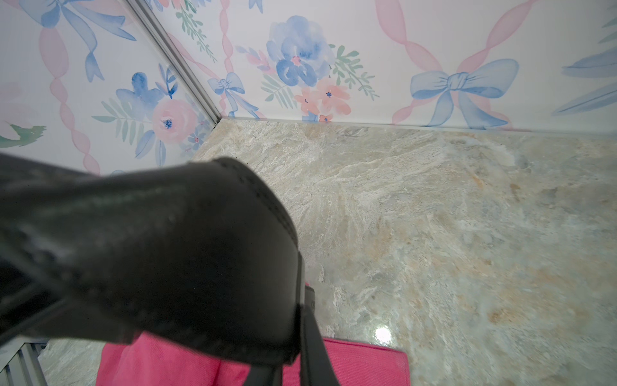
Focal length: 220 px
> What's the spatial distance between the surface at <440, 313> and the surface at <525, 241>?
A) 14.9 centimetres
B) 7.9 centimetres
A
> what is distance of the surface at <178, 152> to the camera
A) 70.5 centimetres
B) 45.4 centimetres
A
> Distance of the surface at <85, 26> from the lens?
A) 177.7 centimetres
B) 49.0 centimetres
C) 93.3 centimetres
B
